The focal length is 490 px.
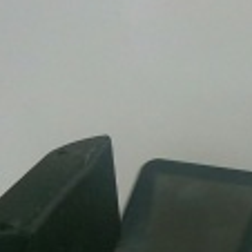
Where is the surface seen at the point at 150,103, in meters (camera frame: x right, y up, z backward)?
(0.012, 0.010, -0.222)

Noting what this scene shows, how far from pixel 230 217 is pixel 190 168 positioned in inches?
0.98

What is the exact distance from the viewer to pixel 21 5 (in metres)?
0.29

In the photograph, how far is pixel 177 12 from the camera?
256 mm

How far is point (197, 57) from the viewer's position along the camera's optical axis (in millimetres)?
232

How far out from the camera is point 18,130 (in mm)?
233

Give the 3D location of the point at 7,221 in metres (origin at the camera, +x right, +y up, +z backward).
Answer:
(-0.016, -0.014, -0.075)

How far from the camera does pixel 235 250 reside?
0.14 m

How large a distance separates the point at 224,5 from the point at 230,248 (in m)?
0.15

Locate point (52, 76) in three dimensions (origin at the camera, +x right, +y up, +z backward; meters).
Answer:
(-0.033, 0.023, -0.250)

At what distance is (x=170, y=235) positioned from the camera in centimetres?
15.1

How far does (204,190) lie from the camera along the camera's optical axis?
0.517 ft

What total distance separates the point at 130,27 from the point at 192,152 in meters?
0.09

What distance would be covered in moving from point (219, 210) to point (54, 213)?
0.275 ft

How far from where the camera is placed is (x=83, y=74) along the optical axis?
24.5 centimetres

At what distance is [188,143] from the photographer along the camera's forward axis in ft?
0.66

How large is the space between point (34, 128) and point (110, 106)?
34 millimetres

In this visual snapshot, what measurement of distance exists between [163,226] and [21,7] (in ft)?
0.59
